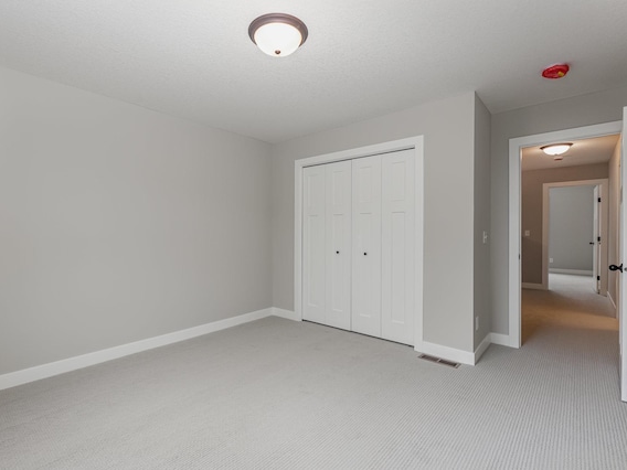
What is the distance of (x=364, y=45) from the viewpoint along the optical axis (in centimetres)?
231

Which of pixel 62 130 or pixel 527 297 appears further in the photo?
pixel 527 297

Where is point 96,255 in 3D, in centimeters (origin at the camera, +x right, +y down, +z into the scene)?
(-201, 19, 302)

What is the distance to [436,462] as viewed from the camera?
176cm

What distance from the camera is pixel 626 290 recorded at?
8.10 ft

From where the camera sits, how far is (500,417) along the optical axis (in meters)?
2.23

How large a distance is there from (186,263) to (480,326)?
318 cm

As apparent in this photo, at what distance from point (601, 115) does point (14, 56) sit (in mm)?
4892

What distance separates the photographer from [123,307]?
3.21m

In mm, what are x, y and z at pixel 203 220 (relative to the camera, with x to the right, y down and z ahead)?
(-1311, -177, 3932)

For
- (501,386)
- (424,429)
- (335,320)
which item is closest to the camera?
(424,429)

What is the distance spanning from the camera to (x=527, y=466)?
1.77 meters

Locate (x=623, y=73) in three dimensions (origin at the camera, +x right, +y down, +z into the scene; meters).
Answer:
(2.50, -1.31, 2.85)

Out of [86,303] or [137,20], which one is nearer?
[137,20]

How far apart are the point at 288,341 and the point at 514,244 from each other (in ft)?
8.60

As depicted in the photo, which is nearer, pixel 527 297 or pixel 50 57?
pixel 50 57

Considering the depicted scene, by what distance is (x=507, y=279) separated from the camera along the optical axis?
370 cm

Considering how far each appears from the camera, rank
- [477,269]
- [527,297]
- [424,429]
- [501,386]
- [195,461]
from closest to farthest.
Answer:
[195,461], [424,429], [501,386], [477,269], [527,297]

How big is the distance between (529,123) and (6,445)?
4911 millimetres

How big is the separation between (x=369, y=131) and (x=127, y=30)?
99.2 inches

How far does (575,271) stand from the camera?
30.9 ft

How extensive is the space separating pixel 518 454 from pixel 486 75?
2674 mm

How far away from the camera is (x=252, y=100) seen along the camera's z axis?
324 cm
